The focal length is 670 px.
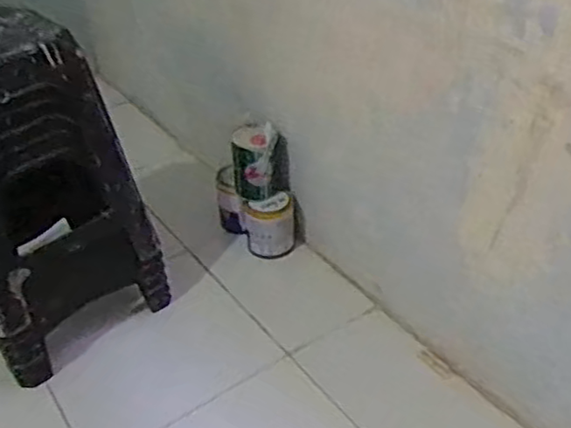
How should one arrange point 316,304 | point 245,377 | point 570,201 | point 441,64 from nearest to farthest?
1. point 570,201
2. point 441,64
3. point 245,377
4. point 316,304

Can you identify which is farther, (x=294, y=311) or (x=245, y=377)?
(x=294, y=311)

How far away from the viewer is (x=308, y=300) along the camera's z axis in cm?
141.2

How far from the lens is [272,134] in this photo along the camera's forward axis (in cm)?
141.2

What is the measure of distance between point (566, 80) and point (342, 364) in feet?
2.39

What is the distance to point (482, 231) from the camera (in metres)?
1.06

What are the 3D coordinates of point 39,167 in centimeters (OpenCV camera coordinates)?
(-43.5, -8.3, 117.2)

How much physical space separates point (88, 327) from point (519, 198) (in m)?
0.84

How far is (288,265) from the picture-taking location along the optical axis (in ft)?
4.92

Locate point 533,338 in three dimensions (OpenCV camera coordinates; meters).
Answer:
(0.395, 0.199, 1.077)

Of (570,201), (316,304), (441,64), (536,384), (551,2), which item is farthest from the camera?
(316,304)

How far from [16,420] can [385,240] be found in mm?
744

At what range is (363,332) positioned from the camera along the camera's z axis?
4.382 feet

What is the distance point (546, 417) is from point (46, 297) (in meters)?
0.89

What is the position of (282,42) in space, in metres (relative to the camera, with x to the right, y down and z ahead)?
(-0.008, -0.382, 1.490)

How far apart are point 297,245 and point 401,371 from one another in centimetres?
38.0

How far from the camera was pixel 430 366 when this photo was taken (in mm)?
1285

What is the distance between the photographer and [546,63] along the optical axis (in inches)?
32.35

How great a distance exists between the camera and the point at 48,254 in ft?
3.88

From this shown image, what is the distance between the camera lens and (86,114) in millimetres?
1124

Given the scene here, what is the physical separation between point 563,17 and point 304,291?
2.676 ft

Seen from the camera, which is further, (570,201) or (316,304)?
(316,304)
